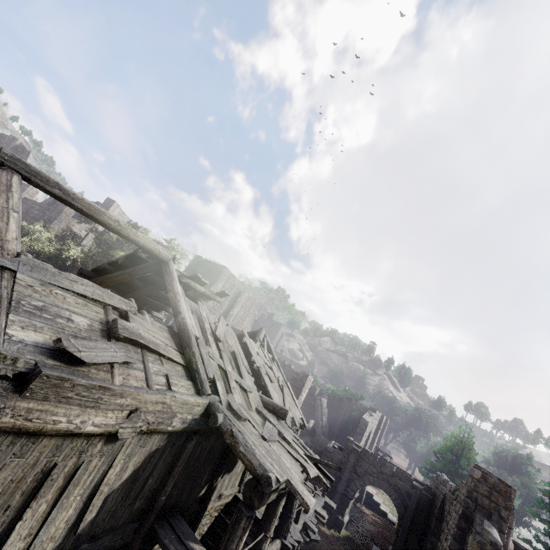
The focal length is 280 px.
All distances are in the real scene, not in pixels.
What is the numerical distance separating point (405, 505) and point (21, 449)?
20.9 metres

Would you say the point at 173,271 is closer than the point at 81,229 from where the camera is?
Yes

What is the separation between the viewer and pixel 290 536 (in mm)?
9602

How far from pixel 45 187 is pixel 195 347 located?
559cm

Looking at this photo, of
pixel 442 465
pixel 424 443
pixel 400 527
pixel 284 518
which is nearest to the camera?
pixel 284 518

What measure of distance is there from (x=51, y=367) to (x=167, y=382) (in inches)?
107

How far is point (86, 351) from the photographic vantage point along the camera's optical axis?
4664 millimetres

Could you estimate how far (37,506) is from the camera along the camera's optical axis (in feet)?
13.8

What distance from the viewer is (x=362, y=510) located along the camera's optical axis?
23109 millimetres

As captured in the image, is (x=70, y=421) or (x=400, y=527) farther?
(x=400, y=527)

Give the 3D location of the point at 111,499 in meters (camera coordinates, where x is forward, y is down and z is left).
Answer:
(5.49, 4.49, 3.27)

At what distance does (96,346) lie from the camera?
4.97 meters

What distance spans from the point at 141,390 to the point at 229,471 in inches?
245

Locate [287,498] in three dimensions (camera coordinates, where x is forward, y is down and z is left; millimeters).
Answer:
(9609, 7793, -435)

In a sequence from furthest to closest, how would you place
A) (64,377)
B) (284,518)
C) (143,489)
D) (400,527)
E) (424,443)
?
(424,443), (400,527), (284,518), (143,489), (64,377)

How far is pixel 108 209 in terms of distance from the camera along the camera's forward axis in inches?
1337

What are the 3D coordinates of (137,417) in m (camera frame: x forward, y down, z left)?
(5.34, 2.76, 2.68)

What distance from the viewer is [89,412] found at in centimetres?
454

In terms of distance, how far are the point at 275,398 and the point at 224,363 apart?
14.1 ft

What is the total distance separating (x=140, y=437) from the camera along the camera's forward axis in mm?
5723

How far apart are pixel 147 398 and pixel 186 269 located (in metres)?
31.6

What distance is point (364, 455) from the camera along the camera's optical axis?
741 inches

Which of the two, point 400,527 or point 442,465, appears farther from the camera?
point 442,465
